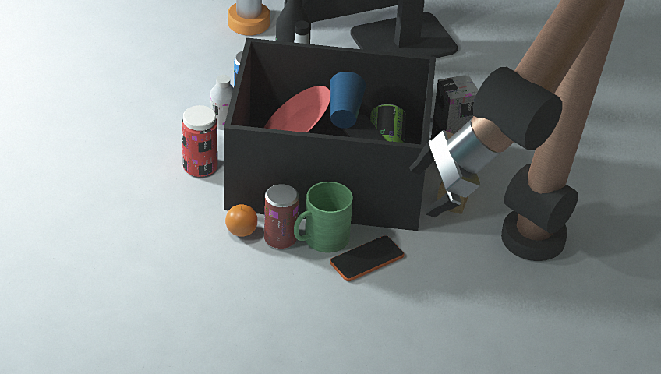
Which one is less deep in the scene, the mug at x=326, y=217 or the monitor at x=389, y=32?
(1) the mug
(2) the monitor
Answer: 1
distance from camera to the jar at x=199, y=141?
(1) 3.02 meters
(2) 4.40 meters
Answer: 1
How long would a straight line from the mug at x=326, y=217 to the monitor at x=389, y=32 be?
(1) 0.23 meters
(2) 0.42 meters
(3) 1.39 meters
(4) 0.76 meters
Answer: 4
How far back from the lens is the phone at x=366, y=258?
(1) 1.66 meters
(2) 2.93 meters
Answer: 2
